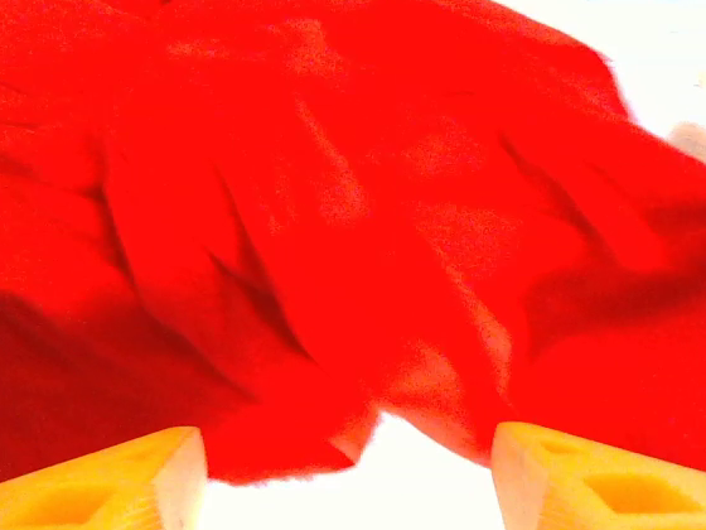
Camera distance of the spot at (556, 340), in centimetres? Around 19.4 cm
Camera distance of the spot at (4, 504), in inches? Around 2.5 in
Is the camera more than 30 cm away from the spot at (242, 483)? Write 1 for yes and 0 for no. 0
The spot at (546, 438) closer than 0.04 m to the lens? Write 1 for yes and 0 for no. 0
